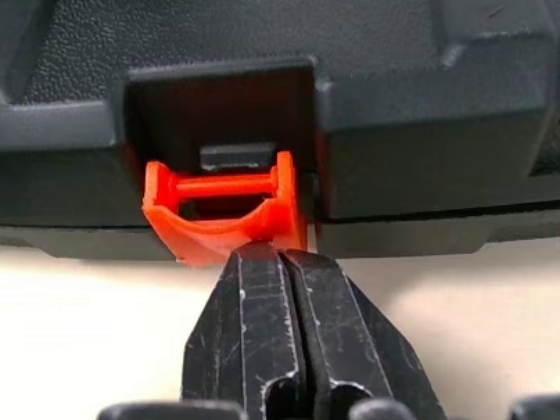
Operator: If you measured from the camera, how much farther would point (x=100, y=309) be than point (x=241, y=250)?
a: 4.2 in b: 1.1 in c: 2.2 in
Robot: c
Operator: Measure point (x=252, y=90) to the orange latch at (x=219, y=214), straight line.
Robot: 1.0 in.
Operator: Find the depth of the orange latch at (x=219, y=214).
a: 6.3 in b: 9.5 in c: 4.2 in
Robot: c
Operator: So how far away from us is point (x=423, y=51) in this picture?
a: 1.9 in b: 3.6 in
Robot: b
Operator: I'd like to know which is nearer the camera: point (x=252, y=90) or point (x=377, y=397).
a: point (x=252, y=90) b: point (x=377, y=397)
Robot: b
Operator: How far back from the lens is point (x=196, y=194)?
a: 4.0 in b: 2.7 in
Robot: a
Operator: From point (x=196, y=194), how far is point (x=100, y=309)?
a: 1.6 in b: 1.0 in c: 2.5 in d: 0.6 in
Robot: c
